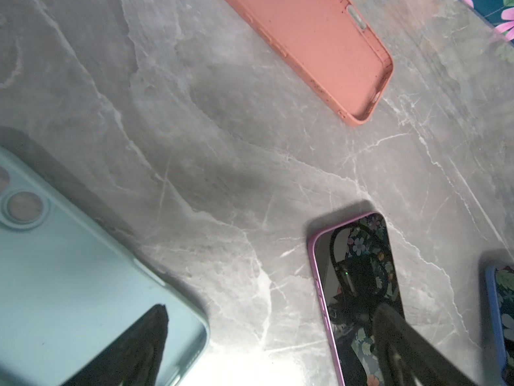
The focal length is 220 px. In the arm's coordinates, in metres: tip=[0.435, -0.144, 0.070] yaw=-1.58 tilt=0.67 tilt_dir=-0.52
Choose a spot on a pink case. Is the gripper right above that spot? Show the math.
Pink case: pixel (314, 28)
Spot straight below the gripper: (240, 283)
Error right in the picture: about 0.054 m
Error up in the picture: about 0.180 m
Picture right, in the arm's axes = (cos(yaw), sin(yaw)) = (cos(-1.58), sin(-1.58)) = (-0.009, -1.000)
Picture up, in the arm's axes = (-sin(yaw), cos(yaw)) = (1.000, -0.009)
Move = error right * picture right + error up * picture up = 0.054 * (-0.009, -1.000) + 0.180 * (1.000, -0.009) = (0.180, -0.056) m
Goal = tip + move = (0.435, -0.144) + (0.180, -0.056) = (0.615, -0.200) m
Distance to move = sqrt(0.180^2 + (-0.056)^2) = 0.189 m
Lined up (within 0.02 m)? 0.189 >= 0.02, so no
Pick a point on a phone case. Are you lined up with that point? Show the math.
Phone case: pixel (510, 280)
Spot straight below the gripper: (240, 283)
Error right in the picture: about 0.275 m
Error up in the picture: about -0.019 m
Picture right, in the arm's axes = (cos(yaw), sin(yaw)) = (cos(-1.58), sin(-1.58)) = (-0.009, -1.000)
Picture up, in the arm's axes = (-sin(yaw), cos(yaw)) = (1.000, -0.009)
Move = error right * picture right + error up * picture up = 0.275 * (-0.009, -1.000) + (-0.019) * (1.000, -0.009) = (-0.021, -0.275) m
Goal = tip + move = (0.435, -0.144) + (-0.021, -0.275) = (0.414, -0.419) m
Distance to move = sqrt((-0.021)^2 + (-0.275)^2) = 0.276 m
Lined up (within 0.02 m)? 0.276 >= 0.02, so no
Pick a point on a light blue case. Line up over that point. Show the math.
Light blue case: pixel (61, 288)
Spot straight below the gripper: (240, 283)
Error right in the picture: about -0.093 m
Error up in the picture: about 0.007 m (measured parallel to the ground, though from here the point appears below the landing spot)
Picture right, in the arm's axes = (cos(yaw), sin(yaw)) = (cos(-1.58), sin(-1.58)) = (-0.009, -1.000)
Picture up, in the arm's axes = (-sin(yaw), cos(yaw)) = (1.000, -0.009)
Move = error right * picture right + error up * picture up = -0.093 * (-0.009, -1.000) + 0.007 * (1.000, -0.009) = (0.008, 0.093) m
Goal = tip + move = (0.435, -0.144) + (0.008, 0.093) = (0.443, -0.051) m
Distance to move = sqrt(0.008^2 + 0.093^2) = 0.093 m
Lined up to begin with (within 0.02 m)? 0.093 >= 0.02, so no
